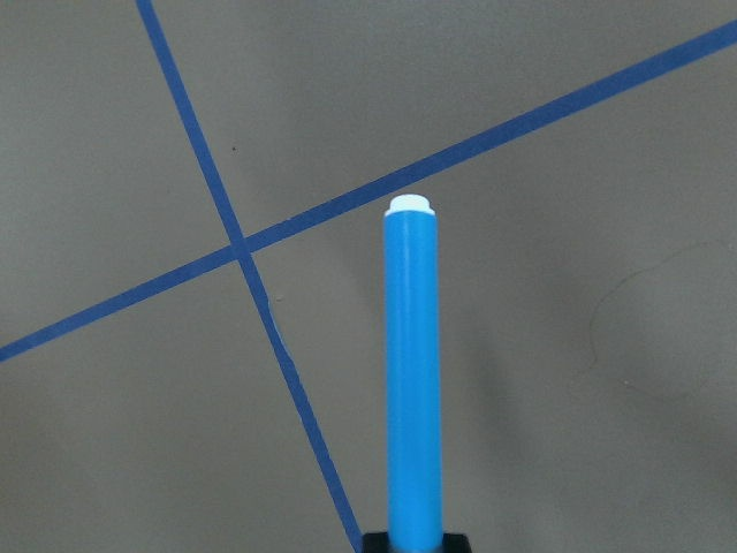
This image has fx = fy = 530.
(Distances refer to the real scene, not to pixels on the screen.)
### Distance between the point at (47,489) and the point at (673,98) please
Approximately 484mm.

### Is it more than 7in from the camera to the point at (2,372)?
yes

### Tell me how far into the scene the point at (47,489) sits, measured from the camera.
Approximately 399mm.

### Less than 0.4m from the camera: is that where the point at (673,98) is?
yes

